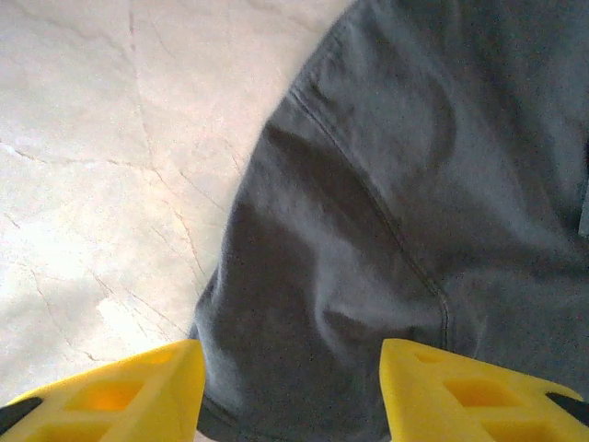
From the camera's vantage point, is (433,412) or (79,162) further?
(79,162)

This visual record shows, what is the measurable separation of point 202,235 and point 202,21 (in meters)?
0.113

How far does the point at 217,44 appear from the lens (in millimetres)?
189

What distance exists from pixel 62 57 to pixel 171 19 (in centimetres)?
5.6

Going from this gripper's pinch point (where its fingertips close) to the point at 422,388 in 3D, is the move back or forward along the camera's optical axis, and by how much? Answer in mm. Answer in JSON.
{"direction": "back", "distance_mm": 26}

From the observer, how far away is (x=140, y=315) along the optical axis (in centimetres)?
20.4

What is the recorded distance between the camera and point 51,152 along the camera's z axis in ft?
0.591

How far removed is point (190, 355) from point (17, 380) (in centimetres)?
17.8

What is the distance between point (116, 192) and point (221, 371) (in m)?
0.116

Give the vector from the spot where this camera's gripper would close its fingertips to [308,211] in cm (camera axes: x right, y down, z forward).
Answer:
(1.0, -4.1, 11.6)

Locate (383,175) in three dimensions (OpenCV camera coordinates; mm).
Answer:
(57, -28, 219)

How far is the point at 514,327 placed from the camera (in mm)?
242

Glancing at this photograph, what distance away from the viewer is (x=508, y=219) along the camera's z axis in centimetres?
23.4

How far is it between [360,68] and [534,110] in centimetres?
12.1

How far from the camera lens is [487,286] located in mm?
233

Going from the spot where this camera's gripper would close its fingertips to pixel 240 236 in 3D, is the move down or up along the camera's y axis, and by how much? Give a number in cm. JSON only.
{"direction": "up", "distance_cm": 2.7}

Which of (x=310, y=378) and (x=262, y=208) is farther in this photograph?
(x=310, y=378)

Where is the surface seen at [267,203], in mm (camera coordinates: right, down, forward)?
(-12, -11, 205)

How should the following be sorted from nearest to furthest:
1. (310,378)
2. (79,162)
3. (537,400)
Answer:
(537,400), (79,162), (310,378)

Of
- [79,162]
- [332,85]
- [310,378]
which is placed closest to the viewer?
[79,162]

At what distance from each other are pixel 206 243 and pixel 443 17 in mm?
189

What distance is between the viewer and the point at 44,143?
17.9 centimetres

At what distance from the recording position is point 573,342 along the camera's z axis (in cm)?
24.9

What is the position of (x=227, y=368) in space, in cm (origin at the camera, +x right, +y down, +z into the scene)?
(-3.6, 8.5, 20.9)

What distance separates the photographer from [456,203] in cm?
22.9

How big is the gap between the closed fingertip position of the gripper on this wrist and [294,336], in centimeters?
13.4
